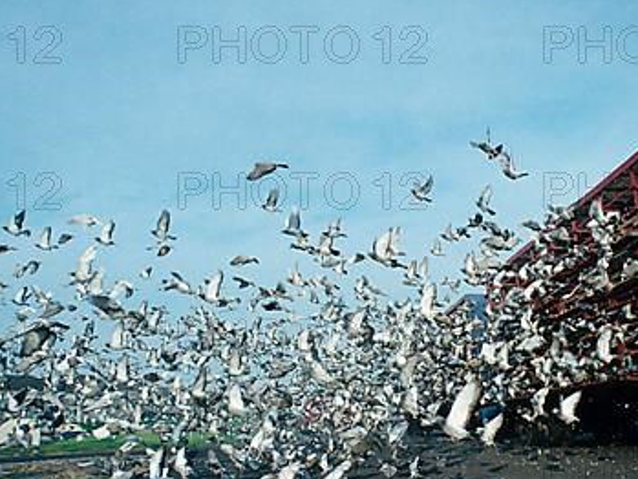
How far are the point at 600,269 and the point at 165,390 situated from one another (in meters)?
6.35

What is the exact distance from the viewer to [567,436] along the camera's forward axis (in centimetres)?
1304

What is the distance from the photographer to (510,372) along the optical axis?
10739 mm

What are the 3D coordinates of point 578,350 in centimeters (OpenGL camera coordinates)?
(405, -172, -985)

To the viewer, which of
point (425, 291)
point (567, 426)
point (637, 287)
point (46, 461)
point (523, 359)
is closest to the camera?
point (425, 291)

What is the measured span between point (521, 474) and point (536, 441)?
460 cm

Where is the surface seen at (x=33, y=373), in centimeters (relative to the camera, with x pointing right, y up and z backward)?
(-373, -176, -874)

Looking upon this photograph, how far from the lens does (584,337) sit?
9.75 metres

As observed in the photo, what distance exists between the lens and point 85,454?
2509 centimetres

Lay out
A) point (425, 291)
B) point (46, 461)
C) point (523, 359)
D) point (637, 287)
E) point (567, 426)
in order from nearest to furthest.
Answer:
point (425, 291), point (637, 287), point (523, 359), point (567, 426), point (46, 461)

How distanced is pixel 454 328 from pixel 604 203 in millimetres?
2990

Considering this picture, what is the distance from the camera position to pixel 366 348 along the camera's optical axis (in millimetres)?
9707

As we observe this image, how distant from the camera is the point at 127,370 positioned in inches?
349

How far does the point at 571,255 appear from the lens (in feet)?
32.3

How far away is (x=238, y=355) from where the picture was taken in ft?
27.1

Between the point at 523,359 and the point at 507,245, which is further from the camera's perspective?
the point at 523,359

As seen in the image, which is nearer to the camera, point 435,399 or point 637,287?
point 637,287

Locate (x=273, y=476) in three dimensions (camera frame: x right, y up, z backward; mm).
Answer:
(-651, -3439, -9498)

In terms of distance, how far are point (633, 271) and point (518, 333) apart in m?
2.91

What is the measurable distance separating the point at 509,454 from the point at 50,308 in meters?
9.34

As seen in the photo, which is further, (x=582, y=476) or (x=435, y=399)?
(x=435, y=399)

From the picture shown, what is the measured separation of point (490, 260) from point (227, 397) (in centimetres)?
357

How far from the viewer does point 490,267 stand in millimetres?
8030
